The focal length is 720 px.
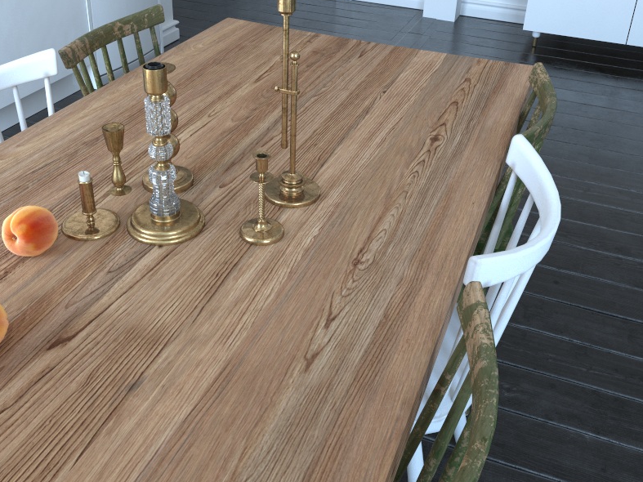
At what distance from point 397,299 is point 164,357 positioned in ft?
1.21

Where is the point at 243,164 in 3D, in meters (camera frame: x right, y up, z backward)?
(-0.16, 0.16, -1.51)

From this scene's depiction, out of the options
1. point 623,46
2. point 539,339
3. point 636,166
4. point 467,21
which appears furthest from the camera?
point 467,21

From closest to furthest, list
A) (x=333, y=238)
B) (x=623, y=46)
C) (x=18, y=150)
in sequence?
(x=333, y=238), (x=18, y=150), (x=623, y=46)

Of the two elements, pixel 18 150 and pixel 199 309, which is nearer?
pixel 199 309

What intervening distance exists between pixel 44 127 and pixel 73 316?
684 millimetres

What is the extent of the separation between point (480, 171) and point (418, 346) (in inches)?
22.6

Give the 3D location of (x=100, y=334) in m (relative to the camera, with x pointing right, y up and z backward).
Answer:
(-0.32, -0.13, -1.07)

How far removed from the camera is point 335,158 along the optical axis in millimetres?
1552

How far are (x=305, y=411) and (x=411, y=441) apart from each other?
0.23m

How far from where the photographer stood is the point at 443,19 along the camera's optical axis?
15.8ft

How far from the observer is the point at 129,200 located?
1.38m

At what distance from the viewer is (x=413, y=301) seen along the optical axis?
3.77 feet

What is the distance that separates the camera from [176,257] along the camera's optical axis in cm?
123

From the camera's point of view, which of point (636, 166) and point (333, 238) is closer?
point (333, 238)

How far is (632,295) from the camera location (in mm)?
2366

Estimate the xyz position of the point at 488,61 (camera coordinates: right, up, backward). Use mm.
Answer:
(498, 531, -2094)

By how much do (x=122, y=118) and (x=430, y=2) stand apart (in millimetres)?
3614

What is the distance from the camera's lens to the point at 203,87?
1.85m

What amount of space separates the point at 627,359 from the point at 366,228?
118cm

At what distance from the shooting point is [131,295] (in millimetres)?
1145

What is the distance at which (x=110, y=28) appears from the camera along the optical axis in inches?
76.8

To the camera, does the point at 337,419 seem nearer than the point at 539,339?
Yes
